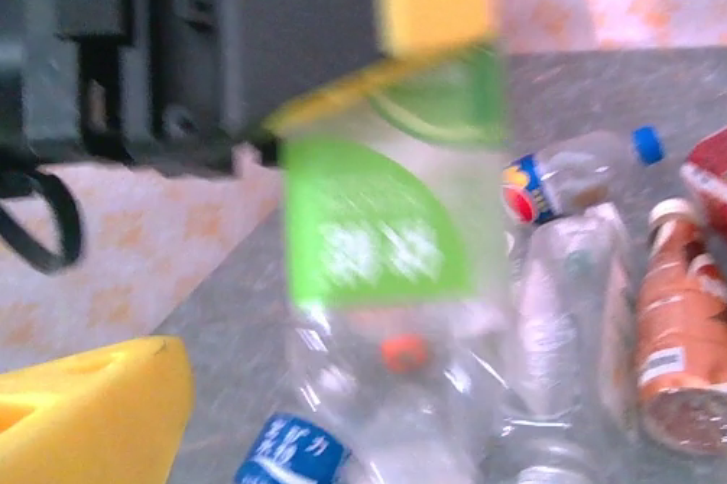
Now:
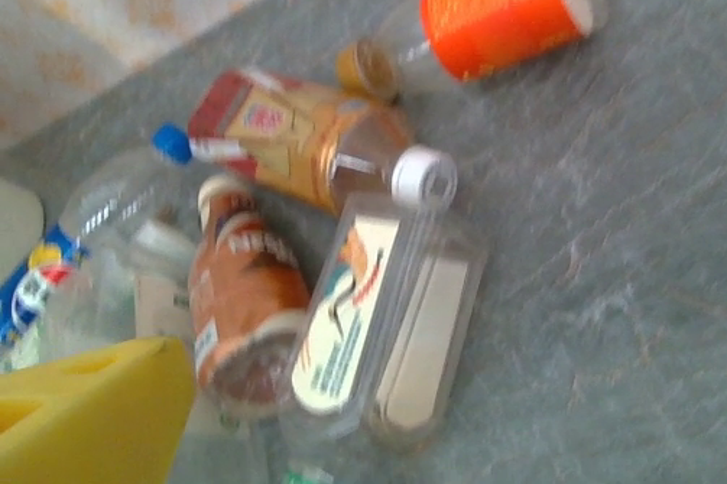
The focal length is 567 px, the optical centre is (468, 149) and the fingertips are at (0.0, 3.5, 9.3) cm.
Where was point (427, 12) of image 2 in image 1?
out of view
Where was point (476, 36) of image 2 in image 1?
out of view
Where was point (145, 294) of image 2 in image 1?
[613, 272]
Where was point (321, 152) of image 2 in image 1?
out of view
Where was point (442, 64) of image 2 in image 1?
out of view
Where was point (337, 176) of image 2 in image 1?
out of view
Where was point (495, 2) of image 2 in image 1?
out of view
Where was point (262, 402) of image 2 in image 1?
[673, 434]
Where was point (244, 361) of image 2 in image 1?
[684, 397]
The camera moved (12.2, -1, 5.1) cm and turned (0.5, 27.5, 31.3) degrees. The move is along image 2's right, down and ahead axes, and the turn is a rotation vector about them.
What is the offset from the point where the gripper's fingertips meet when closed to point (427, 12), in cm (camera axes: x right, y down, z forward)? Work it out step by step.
In image 1: out of view, so can't triangulate
Depth by eye: about 29.7 cm
Right of the camera = (x - centre x) * depth / focal length = (427 - 468) * 29.7 / 567 = -2.1 cm
Down from the camera = (y - centre y) * depth / focal length = (12 - 149) * 29.7 / 567 = -7.2 cm
Offset = (right, down, depth) - fingertips = (-2.1, -7.2, 29.7) - (0.0, 3.5, 9.3) = (-2.1, -10.7, 20.4) cm
Between the fingers? no
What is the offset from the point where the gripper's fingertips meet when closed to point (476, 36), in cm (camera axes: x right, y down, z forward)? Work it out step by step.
In image 1: out of view, so can't triangulate
Depth by eye: about 28.7 cm
Right of the camera = (x - centre x) * depth / focal length = (476 - 468) * 28.7 / 567 = 0.4 cm
Down from the camera = (y - centre y) * depth / focal length = (36 - 149) * 28.7 / 567 = -5.7 cm
Offset = (right, down, depth) - fingertips = (0.4, -5.7, 28.7) - (0.0, 3.5, 9.3) = (0.4, -9.2, 19.4) cm
Between the fingers? no
